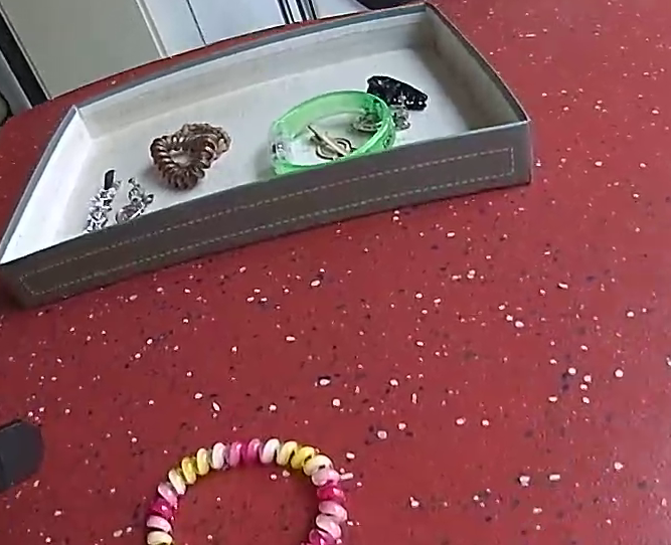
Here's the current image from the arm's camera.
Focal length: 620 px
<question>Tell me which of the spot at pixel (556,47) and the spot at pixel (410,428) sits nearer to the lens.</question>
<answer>The spot at pixel (410,428)</answer>
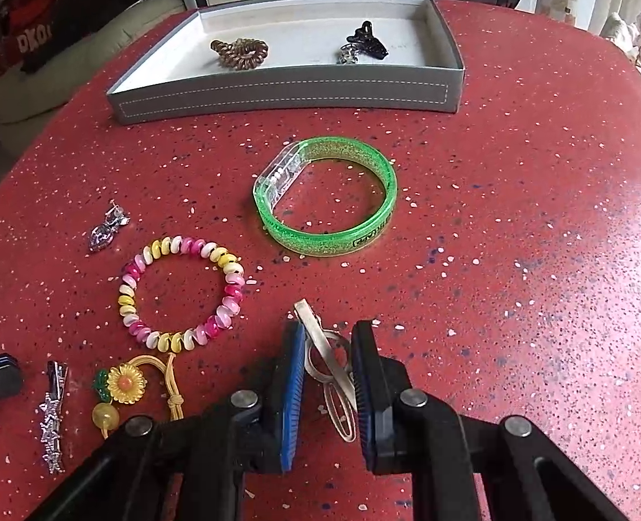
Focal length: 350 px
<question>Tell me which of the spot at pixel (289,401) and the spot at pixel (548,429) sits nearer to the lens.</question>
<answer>The spot at pixel (289,401)</answer>
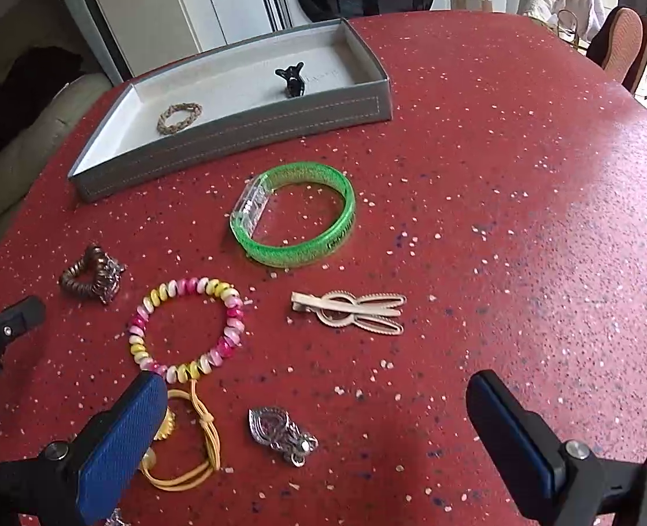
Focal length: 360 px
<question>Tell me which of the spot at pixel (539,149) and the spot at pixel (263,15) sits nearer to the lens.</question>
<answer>The spot at pixel (539,149)</answer>
